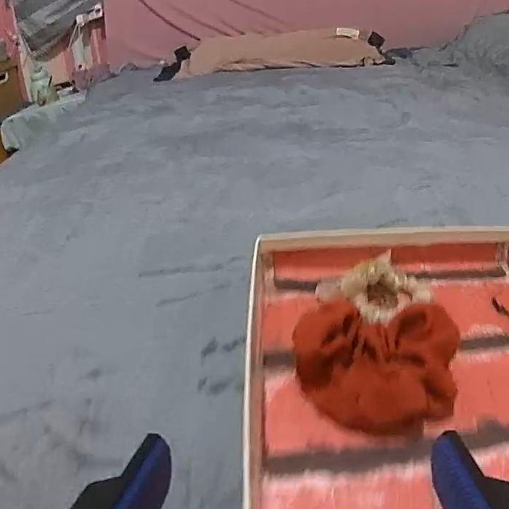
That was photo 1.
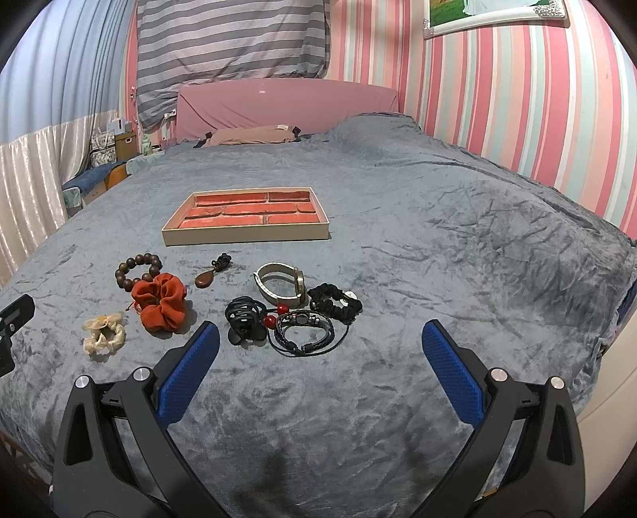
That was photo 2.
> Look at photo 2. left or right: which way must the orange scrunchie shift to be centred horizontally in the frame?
right
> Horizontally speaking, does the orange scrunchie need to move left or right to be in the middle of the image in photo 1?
left
